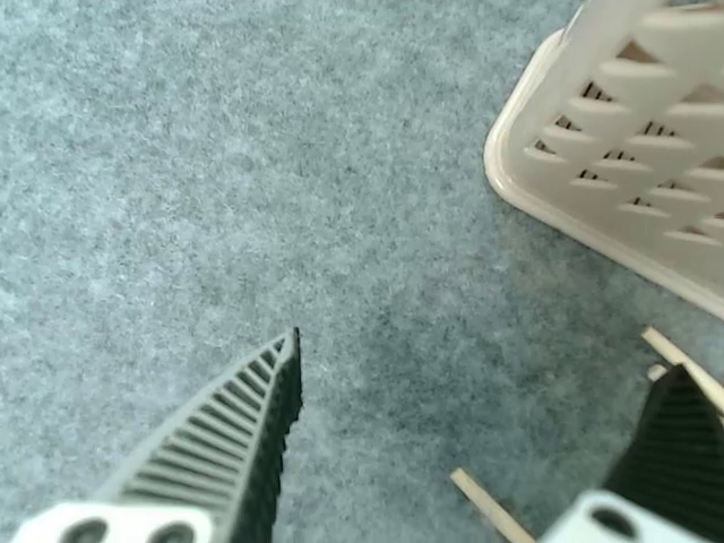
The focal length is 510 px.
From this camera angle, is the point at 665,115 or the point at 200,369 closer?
the point at 665,115

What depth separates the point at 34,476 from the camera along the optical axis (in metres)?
0.152

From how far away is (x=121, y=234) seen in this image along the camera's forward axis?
162 mm

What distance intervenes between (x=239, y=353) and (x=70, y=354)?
0.168 feet

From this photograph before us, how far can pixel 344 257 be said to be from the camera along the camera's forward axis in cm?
16.3

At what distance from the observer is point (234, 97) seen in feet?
0.557

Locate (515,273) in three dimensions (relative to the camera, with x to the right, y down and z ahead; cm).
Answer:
(5.0, 0.0, 16.3)

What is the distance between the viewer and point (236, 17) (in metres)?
0.174

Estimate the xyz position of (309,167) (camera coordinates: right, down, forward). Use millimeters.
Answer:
(-17, -35, 167)

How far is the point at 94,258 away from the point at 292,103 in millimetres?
80

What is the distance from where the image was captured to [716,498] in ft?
0.249

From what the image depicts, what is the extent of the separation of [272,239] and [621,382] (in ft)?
0.387

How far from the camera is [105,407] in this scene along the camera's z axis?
0.508 ft

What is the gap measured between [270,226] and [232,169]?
0.023 metres

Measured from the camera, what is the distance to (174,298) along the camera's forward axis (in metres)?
0.160

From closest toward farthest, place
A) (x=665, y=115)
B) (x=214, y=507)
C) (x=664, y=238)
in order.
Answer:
(x=214, y=507) → (x=665, y=115) → (x=664, y=238)

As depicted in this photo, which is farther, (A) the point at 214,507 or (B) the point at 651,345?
(B) the point at 651,345

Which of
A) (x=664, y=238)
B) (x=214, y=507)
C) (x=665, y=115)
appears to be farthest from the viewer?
(x=664, y=238)

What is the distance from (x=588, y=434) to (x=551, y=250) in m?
0.058

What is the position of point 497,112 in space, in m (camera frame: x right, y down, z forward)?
(0.046, -0.054, 0.171)

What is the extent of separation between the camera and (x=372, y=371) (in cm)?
15.8

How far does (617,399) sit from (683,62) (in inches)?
4.16
